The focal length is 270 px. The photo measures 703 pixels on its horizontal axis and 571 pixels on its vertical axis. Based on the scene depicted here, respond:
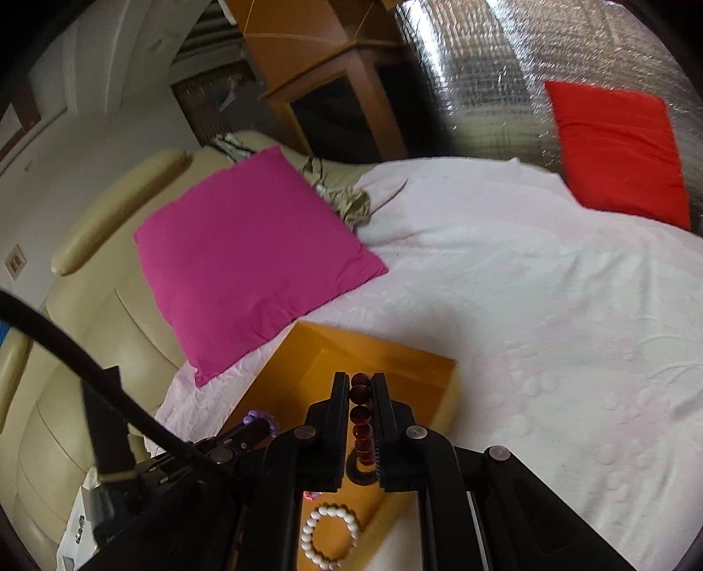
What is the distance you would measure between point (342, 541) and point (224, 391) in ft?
0.976

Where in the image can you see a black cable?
(66, 343)

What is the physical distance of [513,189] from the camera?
0.384m

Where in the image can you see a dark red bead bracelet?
(361, 415)

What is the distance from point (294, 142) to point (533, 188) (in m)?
0.808

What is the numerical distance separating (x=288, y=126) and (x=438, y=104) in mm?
519

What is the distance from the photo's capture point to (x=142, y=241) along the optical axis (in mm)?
399

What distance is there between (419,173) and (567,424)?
509 millimetres

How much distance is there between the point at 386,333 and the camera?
1.126ft

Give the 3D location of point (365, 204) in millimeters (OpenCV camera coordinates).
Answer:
(19, -201, 487)

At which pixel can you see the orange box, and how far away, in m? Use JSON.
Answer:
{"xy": [422, 365], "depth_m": 0.239}

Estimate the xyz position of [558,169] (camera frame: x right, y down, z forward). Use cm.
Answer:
(62.8, -43.6, 57.7)

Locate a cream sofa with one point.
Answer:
(117, 337)

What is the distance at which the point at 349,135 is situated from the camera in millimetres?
721

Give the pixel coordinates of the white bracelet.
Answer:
[330,534]

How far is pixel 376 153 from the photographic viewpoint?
0.729 meters

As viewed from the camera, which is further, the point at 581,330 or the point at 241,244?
the point at 241,244

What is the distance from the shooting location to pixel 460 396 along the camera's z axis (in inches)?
9.24

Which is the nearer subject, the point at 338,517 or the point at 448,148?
the point at 338,517

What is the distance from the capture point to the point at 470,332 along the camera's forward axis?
0.966ft

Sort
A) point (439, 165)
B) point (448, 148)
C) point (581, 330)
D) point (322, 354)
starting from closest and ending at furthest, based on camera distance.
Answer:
1. point (581, 330)
2. point (322, 354)
3. point (439, 165)
4. point (448, 148)

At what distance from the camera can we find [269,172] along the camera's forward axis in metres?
0.450
